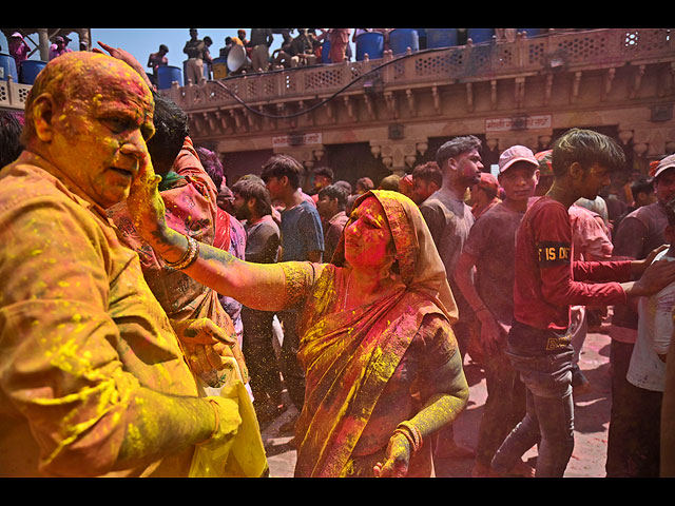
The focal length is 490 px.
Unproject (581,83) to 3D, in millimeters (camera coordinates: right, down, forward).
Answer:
(3239, -2245, 6477)

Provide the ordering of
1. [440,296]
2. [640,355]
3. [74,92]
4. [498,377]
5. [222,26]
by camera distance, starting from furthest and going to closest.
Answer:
1. [498,377]
2. [640,355]
3. [440,296]
4. [222,26]
5. [74,92]

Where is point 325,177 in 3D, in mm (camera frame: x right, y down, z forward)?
(-118, -733, 4746)

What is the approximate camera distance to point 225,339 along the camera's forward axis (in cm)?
149

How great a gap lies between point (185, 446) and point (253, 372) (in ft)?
9.47

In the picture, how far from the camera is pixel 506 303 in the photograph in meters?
3.16

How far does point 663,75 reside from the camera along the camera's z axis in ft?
14.2

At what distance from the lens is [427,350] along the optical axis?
186cm

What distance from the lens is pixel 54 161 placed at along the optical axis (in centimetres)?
104

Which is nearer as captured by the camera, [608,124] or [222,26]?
[222,26]

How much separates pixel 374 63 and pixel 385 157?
1.49 m

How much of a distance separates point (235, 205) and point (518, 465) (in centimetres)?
257

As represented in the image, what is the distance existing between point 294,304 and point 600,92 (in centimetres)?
574

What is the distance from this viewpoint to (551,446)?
2.63 metres

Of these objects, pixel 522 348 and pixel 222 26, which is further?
pixel 522 348

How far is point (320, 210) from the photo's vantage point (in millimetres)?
3582

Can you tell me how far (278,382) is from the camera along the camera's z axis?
13.0ft

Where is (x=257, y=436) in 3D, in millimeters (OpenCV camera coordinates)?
(-242, 560, 1486)

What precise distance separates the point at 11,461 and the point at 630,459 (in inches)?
121

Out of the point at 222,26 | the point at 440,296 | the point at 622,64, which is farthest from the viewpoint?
the point at 622,64

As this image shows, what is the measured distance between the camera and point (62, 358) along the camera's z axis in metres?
0.84

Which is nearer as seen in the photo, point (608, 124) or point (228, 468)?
point (228, 468)

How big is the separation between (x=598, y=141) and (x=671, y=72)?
245 centimetres
